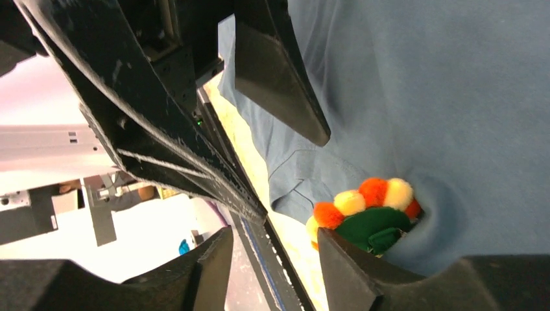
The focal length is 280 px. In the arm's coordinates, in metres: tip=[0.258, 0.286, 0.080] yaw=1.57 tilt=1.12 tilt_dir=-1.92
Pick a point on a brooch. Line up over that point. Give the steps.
Brooch: at (367, 214)
Where the gripper would land: (372, 196)
Offset right in the image: about 0.026 m
Offset up in the image: about 0.013 m (measured parallel to the ground, though from here the point appears below the landing spot)
Image right, in the arm's axes = (cos(yaw), sin(yaw)) = (cos(1.57), sin(1.57)) = (0.001, 1.000)
Image up, in the arm's axes = (-sin(yaw), cos(yaw)) = (-1.000, 0.001)
Move = offset right * image right + offset up * image up = 0.026 * (0.001, 1.000) + 0.013 * (-1.000, 0.001) = (-0.013, 0.026) m
Target = tip + move = (0.258, 0.286) + (-0.013, 0.026) = (0.245, 0.312) m
Distance to move = sqrt((-0.013)^2 + 0.026^2) = 0.029 m
Lined up before moving (within 0.02 m)? 0.029 >= 0.02, so no
